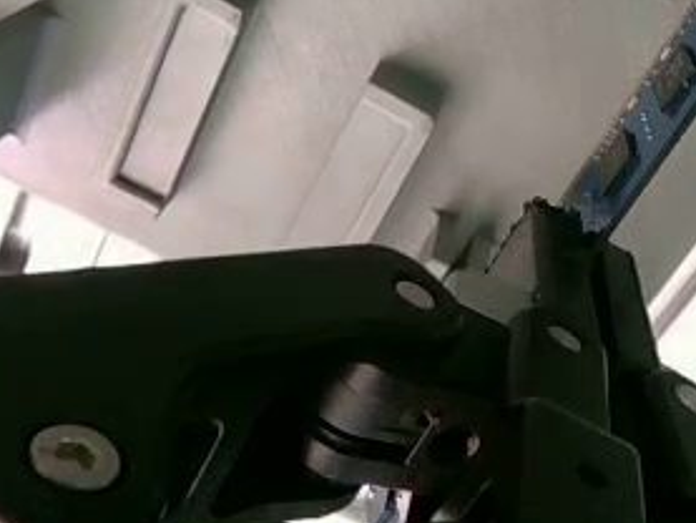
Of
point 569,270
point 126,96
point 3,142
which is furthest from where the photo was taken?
point 3,142

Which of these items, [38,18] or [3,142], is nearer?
[38,18]

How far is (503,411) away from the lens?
0.10m

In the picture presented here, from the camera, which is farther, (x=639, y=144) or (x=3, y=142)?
(x=3, y=142)

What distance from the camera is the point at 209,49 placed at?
0.23 m

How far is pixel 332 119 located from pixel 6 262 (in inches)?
4.30

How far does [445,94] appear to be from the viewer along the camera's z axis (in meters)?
0.24

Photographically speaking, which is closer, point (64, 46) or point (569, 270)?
point (569, 270)

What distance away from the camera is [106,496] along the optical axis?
0.08 metres

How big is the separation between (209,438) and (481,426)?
0.03 meters

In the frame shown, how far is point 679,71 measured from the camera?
154 millimetres

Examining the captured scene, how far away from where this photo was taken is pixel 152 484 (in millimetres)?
79

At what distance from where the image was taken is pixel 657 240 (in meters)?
0.25

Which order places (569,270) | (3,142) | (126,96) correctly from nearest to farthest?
(569,270) < (126,96) < (3,142)

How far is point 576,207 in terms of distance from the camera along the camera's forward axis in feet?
0.55

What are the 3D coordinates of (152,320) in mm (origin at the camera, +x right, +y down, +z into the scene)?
(-18, 6, 96)

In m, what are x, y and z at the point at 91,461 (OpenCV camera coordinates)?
(-0.019, 0.015, 0.078)

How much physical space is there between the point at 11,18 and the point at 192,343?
0.550ft

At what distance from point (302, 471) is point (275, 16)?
0.484 ft

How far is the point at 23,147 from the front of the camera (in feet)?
0.87

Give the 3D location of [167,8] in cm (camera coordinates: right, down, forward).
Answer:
(-3.8, -5.4, 22.9)

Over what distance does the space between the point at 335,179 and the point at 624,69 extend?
7.3cm

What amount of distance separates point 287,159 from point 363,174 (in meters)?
0.02
